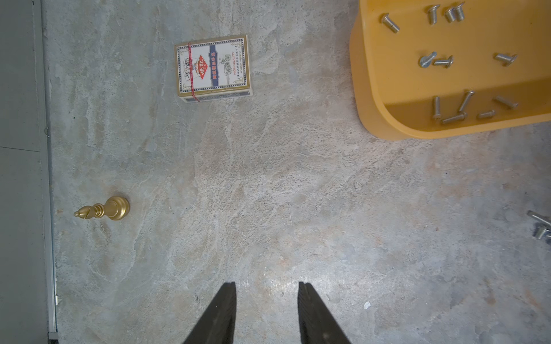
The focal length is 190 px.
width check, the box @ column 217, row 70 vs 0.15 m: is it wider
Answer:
No.
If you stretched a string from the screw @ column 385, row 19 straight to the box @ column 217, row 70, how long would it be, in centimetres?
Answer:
20 cm.
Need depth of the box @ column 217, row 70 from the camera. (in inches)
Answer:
9 in.
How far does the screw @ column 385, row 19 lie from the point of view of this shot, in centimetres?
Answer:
22 cm.
